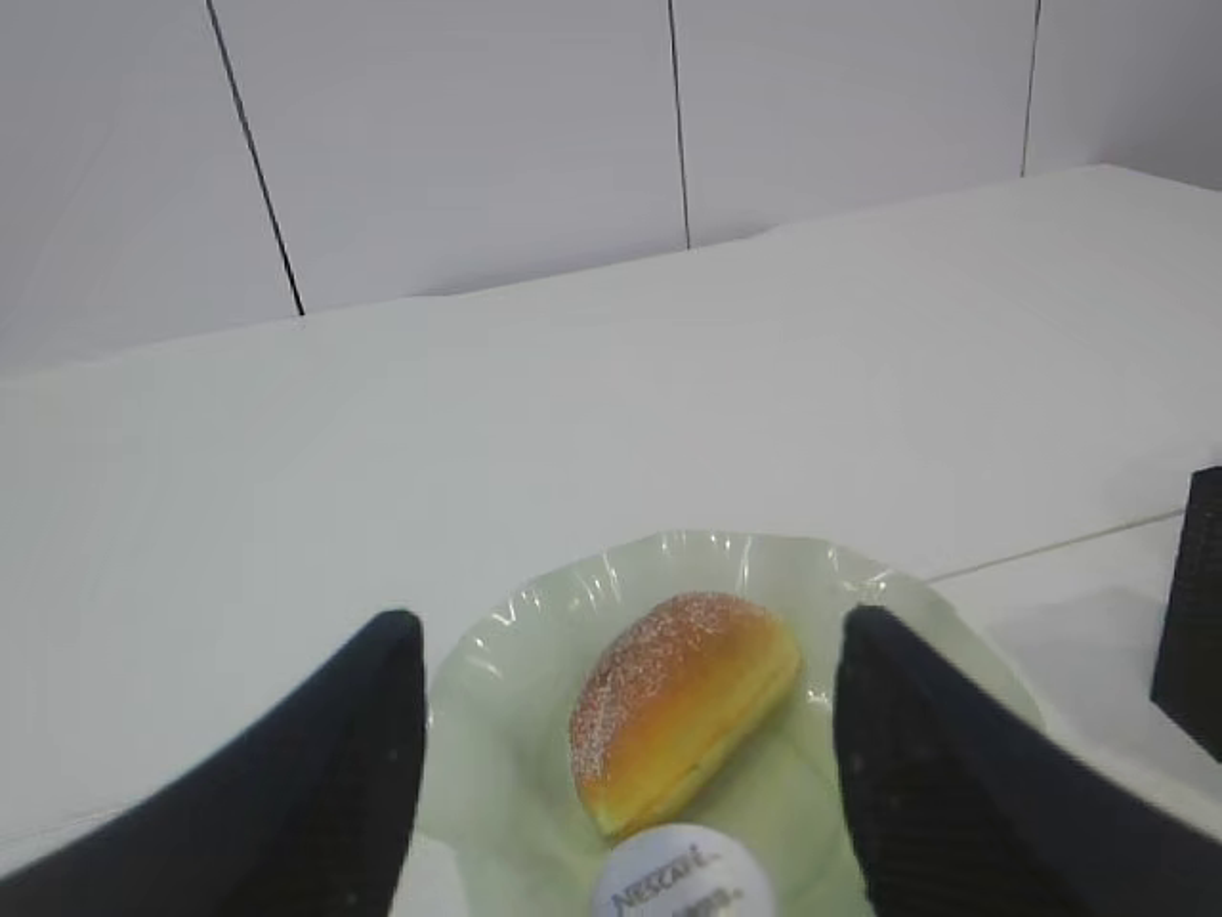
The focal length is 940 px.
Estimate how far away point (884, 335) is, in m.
0.732
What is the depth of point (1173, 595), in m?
0.360
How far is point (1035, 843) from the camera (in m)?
0.070
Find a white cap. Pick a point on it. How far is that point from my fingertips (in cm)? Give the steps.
Where the fingertips would meet: pixel (629, 674), depth ~ 12.0 cm
White cap: pixel (684, 879), depth ~ 15.4 cm
Forward = object depth - fingertip depth = 15.4 - 12.0 = 3.4 cm
Right of the fingertips ~ 0.9 cm
Down from the fingertips ~ 4.2 cm
Straight-line distance = sqrt(forward**2 + right**2 + down**2) = sqrt(3.4**2 + 0.9**2 + 4.2**2) = 5.5 cm
